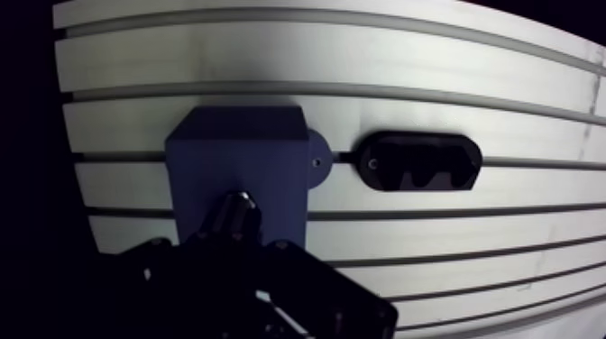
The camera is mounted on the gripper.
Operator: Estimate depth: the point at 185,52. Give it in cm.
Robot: 21.3 centimeters.
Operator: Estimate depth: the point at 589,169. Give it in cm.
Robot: 27.3 centimeters.
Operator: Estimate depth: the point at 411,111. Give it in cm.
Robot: 23.9 centimeters.
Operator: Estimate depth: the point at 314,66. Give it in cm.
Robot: 22.2 centimeters.
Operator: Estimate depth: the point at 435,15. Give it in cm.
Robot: 20.8 centimeters.
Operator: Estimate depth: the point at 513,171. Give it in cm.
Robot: 26.6 centimeters.
